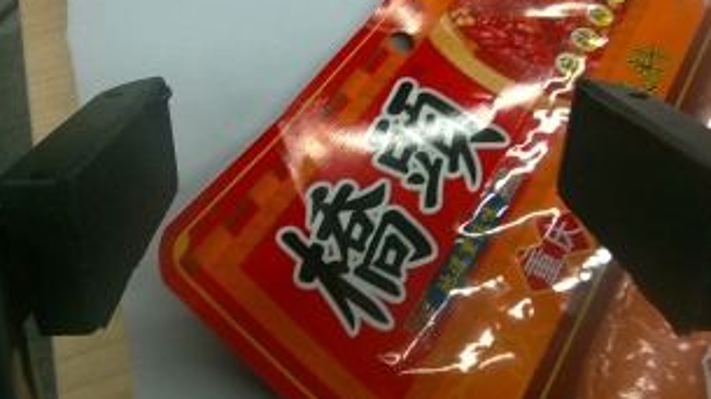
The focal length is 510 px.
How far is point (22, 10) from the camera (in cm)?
16.0
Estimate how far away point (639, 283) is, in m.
0.081
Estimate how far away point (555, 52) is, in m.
0.151
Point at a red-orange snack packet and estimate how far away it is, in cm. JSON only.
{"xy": [383, 257], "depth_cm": 12.0}
